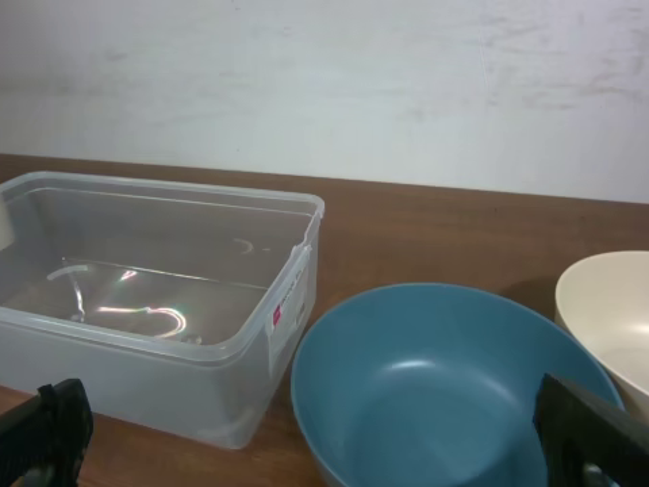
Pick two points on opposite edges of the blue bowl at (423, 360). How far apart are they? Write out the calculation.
Physical size ≈ 16.4 cm
Edges: (292, 385), (611, 385)
Size in pixels = 611 - 292 = 319 px
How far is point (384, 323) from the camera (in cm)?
30.6
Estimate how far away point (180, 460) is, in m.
0.272
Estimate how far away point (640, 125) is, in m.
0.497
